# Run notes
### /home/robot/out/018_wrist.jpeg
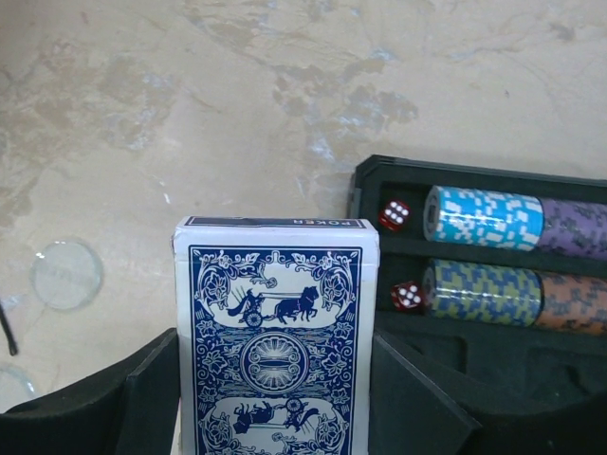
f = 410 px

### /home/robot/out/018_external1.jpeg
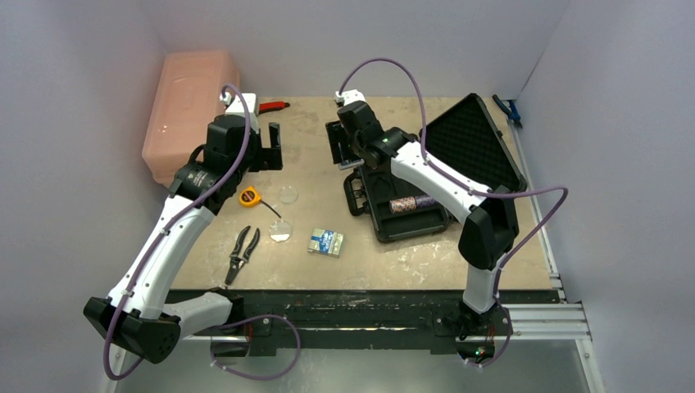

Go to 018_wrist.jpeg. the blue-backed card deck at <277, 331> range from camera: 0.13 m.
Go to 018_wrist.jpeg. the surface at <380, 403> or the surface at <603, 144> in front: The surface at <380, 403>.
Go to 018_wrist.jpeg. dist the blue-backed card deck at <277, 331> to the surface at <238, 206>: 0.23 m.
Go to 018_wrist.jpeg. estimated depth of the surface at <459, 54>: 0.37 m.
